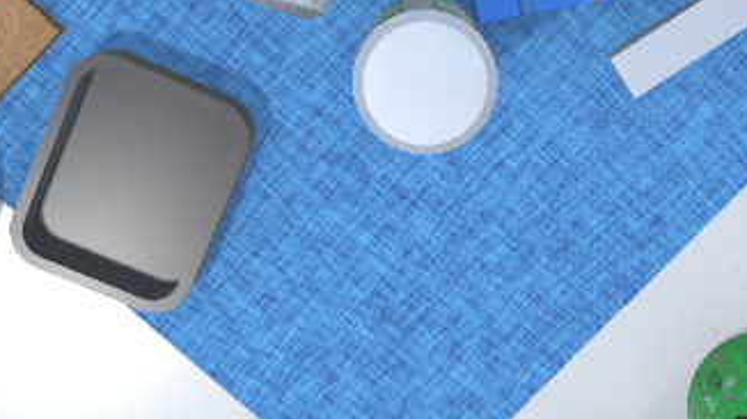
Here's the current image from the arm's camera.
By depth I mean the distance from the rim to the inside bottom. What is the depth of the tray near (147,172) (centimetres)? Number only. 1.7
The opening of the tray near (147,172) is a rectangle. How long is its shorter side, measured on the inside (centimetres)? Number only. 7.5
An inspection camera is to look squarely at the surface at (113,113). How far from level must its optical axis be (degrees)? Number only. 90
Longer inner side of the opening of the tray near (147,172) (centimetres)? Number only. 9.5
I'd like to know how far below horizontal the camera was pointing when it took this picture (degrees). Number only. 77
